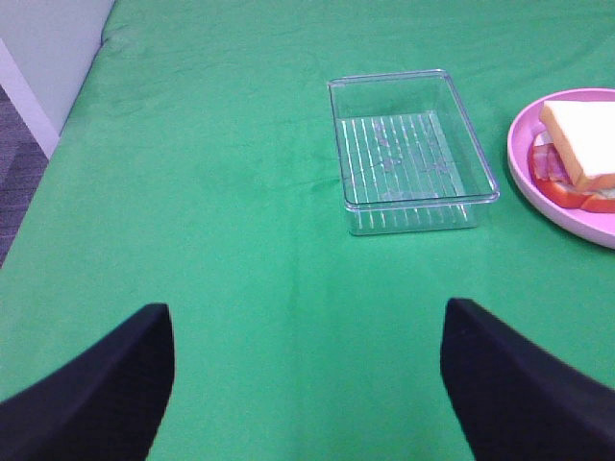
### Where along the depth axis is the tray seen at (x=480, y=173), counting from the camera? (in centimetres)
Maybe 43.6 centimetres.

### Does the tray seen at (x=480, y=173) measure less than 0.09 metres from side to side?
Nope.

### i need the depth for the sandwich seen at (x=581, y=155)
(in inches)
It's 16.6 inches away.

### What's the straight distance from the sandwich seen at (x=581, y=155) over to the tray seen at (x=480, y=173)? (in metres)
Roughly 0.086 metres.

